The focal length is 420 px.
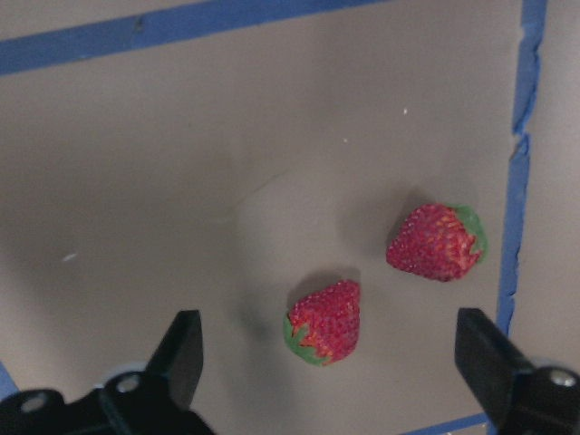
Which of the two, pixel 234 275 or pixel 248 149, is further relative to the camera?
pixel 234 275

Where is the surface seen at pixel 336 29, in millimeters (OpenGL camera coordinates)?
(14, 64, -146)

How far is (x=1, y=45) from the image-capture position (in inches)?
5.18

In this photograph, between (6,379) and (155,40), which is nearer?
(155,40)

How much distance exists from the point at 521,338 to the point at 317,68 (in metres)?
0.18

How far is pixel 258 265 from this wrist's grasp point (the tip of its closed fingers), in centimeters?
3.9

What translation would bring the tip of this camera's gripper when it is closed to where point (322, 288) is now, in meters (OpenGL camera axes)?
(0.000, 0.006, -0.032)

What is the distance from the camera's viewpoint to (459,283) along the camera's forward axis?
0.667 ft

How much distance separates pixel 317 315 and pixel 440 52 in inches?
4.38

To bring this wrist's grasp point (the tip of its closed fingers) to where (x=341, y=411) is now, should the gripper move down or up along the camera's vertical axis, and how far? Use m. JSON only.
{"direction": "down", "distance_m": 0.067}

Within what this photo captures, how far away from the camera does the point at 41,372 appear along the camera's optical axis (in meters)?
0.18

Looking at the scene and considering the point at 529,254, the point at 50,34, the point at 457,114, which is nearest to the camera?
the point at 50,34

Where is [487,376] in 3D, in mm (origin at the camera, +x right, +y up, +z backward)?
(54, -45, -120)

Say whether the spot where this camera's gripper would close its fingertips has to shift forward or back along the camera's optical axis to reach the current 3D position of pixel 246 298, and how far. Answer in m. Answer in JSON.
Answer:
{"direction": "forward", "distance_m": 0.027}

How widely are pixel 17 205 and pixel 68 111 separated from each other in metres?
0.04

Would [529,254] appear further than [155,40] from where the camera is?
Yes

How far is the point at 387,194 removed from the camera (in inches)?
6.94

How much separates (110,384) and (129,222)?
0.08 m

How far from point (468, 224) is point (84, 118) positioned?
143mm

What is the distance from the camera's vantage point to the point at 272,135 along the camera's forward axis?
0.16 metres

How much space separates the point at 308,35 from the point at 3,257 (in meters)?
0.14

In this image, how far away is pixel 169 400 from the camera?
9.3 cm

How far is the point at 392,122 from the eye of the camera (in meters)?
0.16

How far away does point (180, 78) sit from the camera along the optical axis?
0.14 metres

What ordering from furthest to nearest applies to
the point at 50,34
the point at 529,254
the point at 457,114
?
the point at 529,254
the point at 457,114
the point at 50,34

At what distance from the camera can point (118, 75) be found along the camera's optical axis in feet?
0.46

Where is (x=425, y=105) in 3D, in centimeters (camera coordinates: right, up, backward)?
(4.9, 4.2, -16.3)
